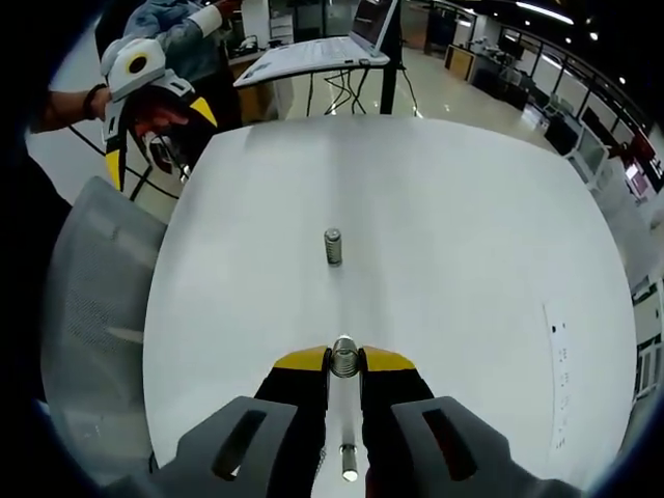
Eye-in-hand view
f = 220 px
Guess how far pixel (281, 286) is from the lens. 23.2 centimetres
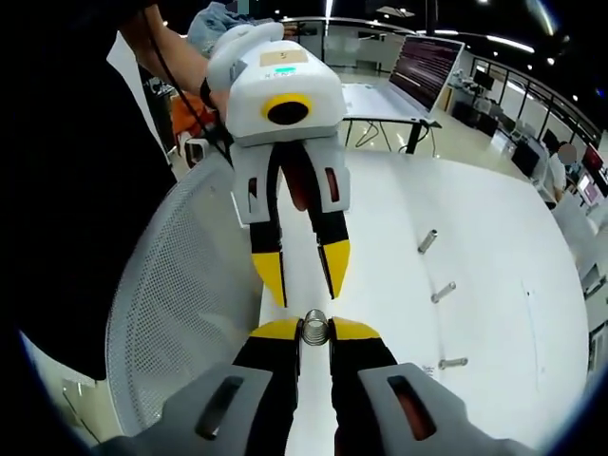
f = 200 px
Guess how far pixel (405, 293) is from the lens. 28.3 centimetres
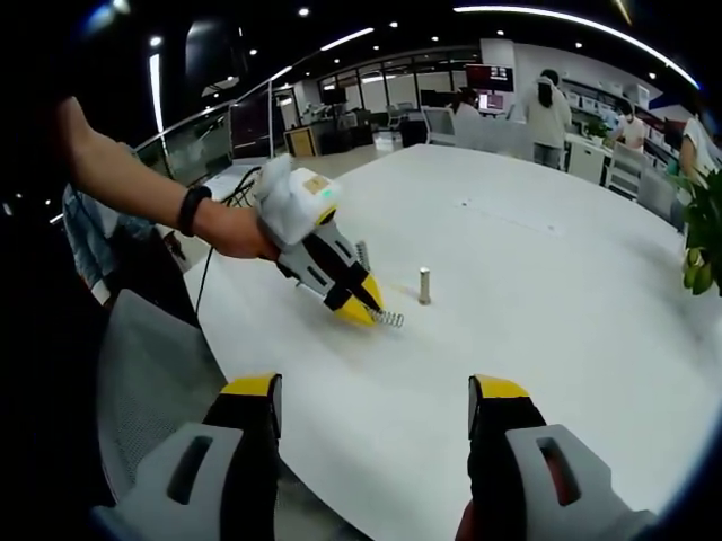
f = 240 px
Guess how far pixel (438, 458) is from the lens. 17.1 centimetres
